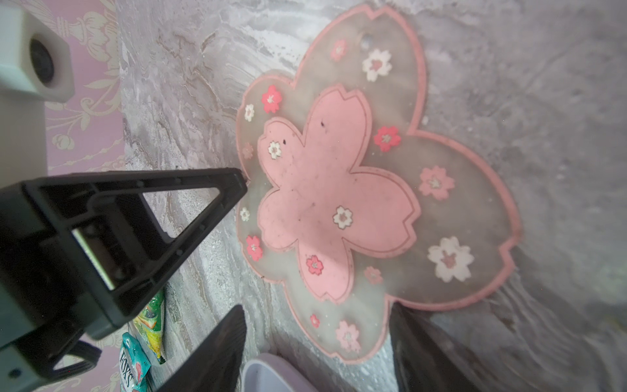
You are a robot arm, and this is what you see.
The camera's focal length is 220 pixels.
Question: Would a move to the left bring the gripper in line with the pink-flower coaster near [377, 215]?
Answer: No

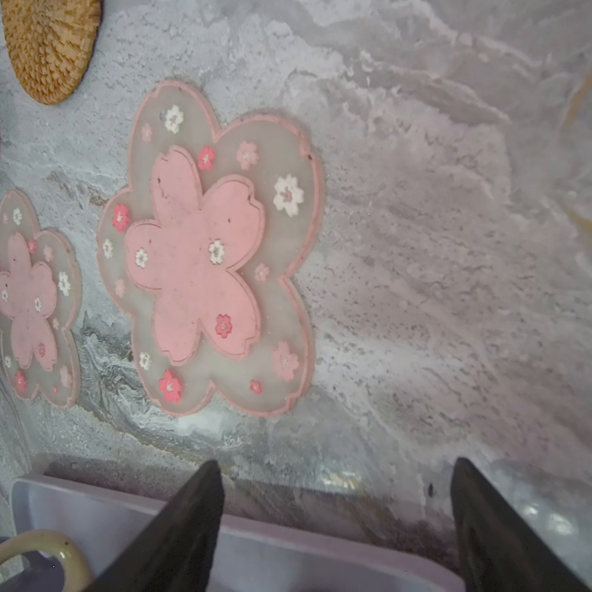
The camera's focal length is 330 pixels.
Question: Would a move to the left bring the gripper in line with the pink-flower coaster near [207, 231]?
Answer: Yes

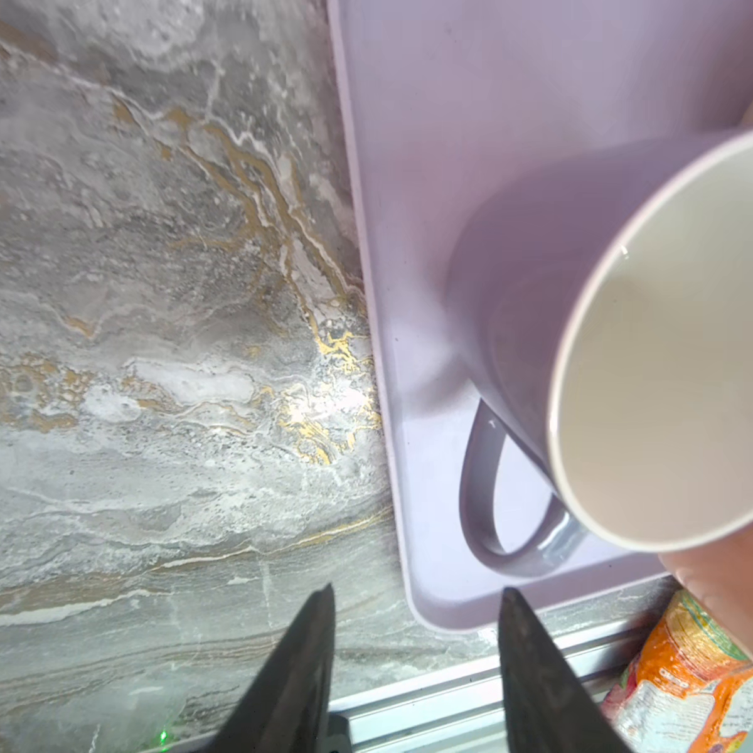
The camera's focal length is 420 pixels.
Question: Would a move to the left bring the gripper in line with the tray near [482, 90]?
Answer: No

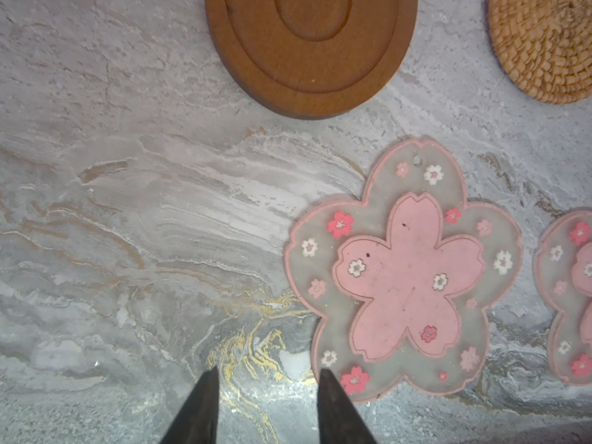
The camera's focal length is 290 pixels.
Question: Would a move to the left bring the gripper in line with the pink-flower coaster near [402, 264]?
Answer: No

